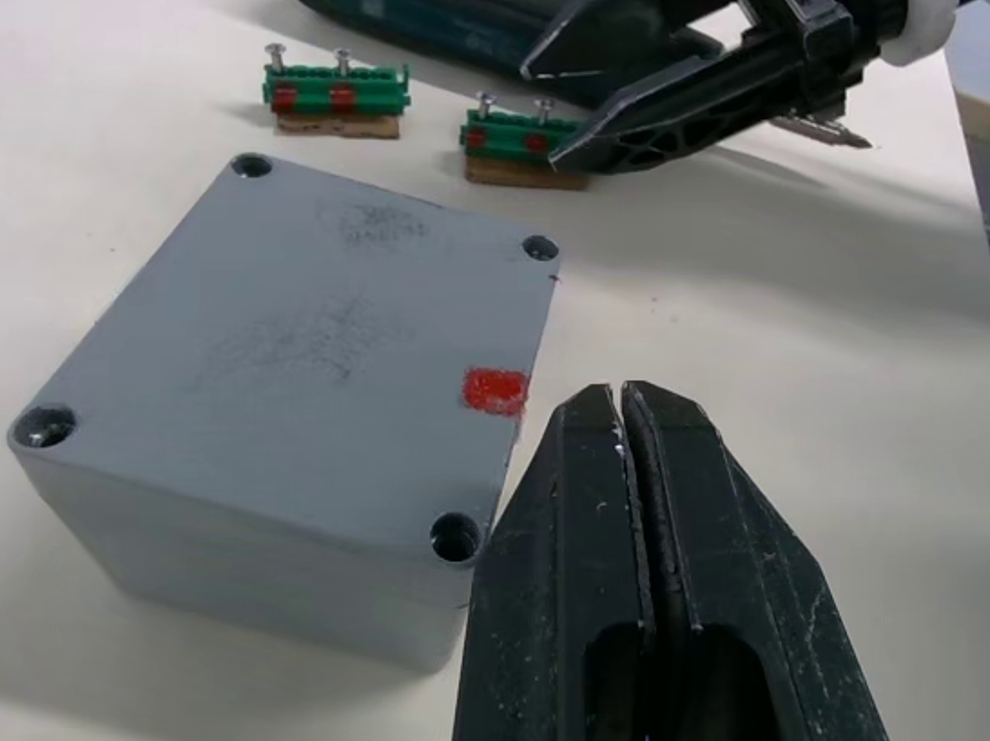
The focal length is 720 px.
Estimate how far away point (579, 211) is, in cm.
24.8
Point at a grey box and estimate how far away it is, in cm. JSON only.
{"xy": [272, 441], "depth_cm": 11.0}
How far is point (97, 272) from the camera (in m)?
0.192
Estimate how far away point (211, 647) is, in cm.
13.8
